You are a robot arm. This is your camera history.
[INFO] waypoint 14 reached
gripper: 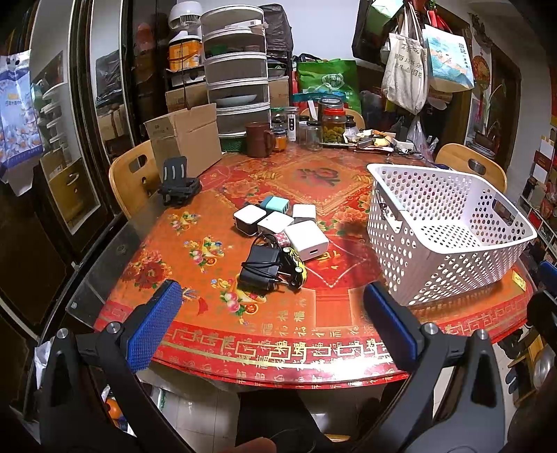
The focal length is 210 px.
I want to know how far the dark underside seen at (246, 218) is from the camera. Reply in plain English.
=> The scene depth at the dark underside seen at (246, 218) is 14.5 in.
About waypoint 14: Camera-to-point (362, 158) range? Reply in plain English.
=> The camera is separated from point (362, 158) by 26.6 in.
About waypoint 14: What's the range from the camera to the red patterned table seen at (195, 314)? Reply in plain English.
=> The red patterned table seen at (195, 314) sits 10.0 in from the camera.
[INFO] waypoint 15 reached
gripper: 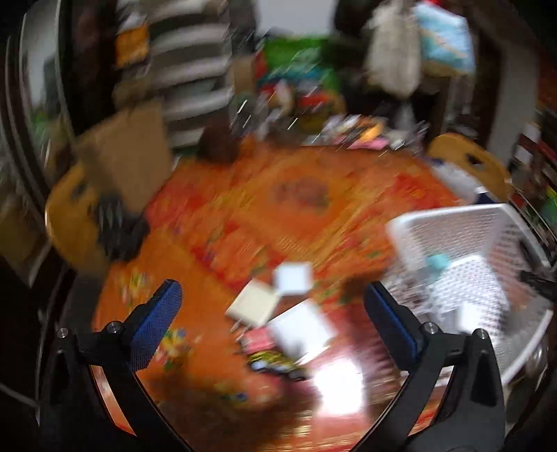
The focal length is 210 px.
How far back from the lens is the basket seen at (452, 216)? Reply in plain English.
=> Looking through the camera, the basket seen at (452, 216) is about 8.0 in away.
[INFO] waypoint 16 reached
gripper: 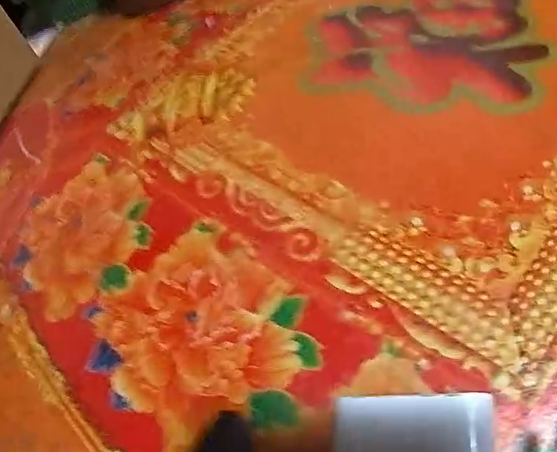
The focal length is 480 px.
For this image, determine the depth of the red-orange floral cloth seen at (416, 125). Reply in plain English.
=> The depth of the red-orange floral cloth seen at (416, 125) is 8.0 in.
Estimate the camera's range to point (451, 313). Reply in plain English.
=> Along the camera's viewing axis, point (451, 313) is 6.0 in out.
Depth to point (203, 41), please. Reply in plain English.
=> In this image, the depth of point (203, 41) is roughly 12.0 in.
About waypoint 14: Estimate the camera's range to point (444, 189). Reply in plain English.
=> The range from the camera to point (444, 189) is 12.4 in.
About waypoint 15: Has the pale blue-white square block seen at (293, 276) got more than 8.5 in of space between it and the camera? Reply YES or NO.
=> YES
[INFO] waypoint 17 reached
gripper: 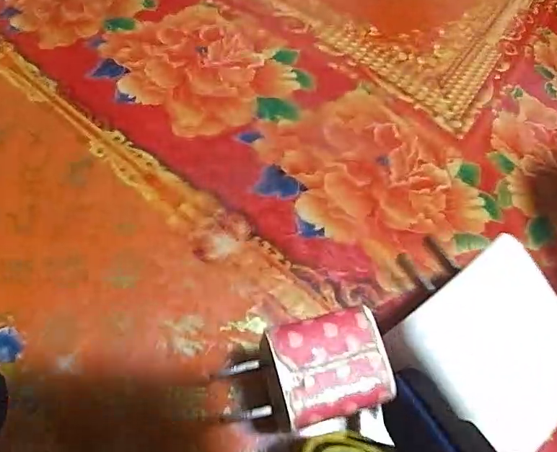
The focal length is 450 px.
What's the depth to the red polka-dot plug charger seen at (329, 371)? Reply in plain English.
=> In camera coordinates, the red polka-dot plug charger seen at (329, 371) has a depth of 4.1 in.
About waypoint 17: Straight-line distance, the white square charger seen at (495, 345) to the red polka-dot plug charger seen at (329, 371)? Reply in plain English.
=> distance from the white square charger seen at (495, 345) to the red polka-dot plug charger seen at (329, 371) is roughly 1.9 in
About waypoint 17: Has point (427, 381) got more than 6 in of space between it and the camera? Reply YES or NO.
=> NO
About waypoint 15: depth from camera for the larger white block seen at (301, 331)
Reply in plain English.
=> The depth of the larger white block seen at (301, 331) is 8.2 in.
